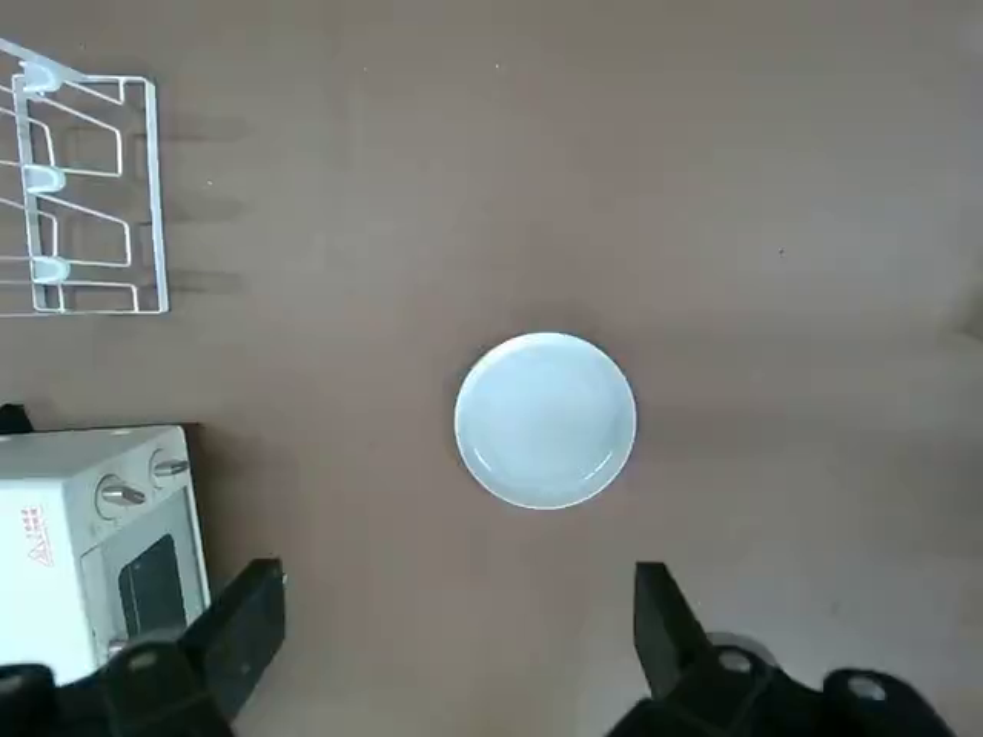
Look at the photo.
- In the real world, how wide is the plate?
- 18.3 cm
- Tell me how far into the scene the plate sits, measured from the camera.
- 61.7 cm
